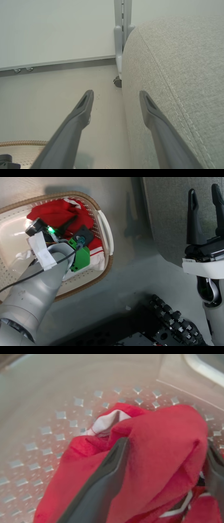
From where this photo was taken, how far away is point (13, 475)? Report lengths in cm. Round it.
about 11 cm

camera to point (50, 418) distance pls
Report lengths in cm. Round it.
about 11 cm

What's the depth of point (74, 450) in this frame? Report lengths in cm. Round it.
about 13 cm

